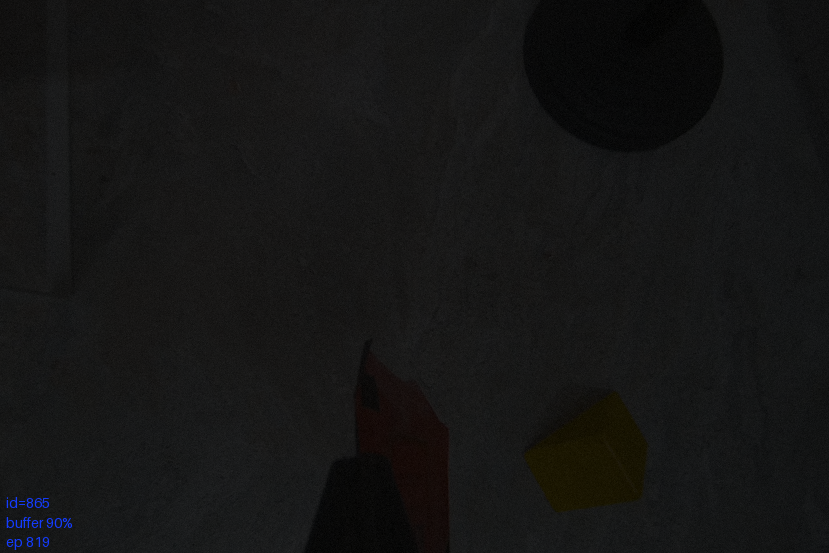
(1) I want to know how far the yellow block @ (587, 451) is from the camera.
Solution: ~20 cm
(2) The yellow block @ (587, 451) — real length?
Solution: ~5 cm
